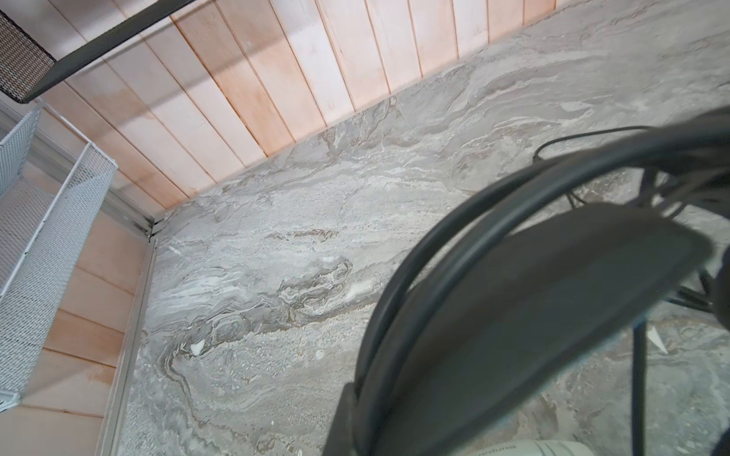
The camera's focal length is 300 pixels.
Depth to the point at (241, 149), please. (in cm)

59.6

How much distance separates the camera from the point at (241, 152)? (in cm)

59.8

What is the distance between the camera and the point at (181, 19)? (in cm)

44.3

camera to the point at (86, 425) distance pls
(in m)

0.414

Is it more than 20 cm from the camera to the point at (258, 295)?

Yep.

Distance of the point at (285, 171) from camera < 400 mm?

Nope.

